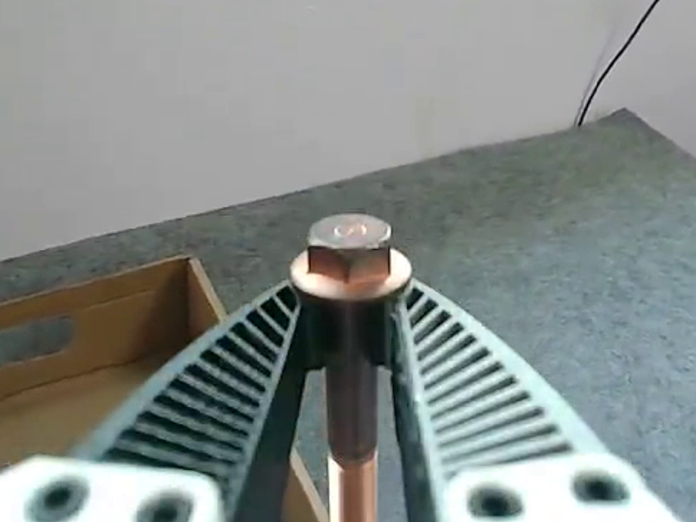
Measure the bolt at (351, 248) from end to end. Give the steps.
True size ≈ 1.5 cm
Endpoints: (307, 248), (390, 248)
Apparent size = 390 - 307 = 83 px
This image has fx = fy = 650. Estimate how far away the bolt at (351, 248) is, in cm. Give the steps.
Distance = focal length · true size / apparent size = 650 · 1.5 / 83 = 11.7 cm
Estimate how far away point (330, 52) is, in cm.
46.8
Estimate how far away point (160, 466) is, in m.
0.08
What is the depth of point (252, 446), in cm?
8.2
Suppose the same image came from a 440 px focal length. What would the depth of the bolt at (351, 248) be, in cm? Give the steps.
Distance = focal length · true size / apparent size = 440 · 1.5 / 83 = 8.0 cm
